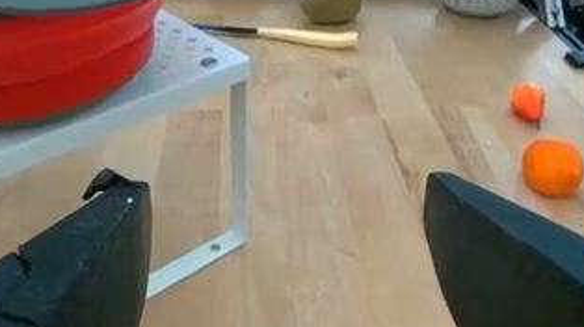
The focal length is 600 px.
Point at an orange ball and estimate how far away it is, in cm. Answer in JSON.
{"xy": [553, 164], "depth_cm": 42.8}
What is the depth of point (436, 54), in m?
0.631
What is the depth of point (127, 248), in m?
0.087
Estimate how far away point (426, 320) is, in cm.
34.1
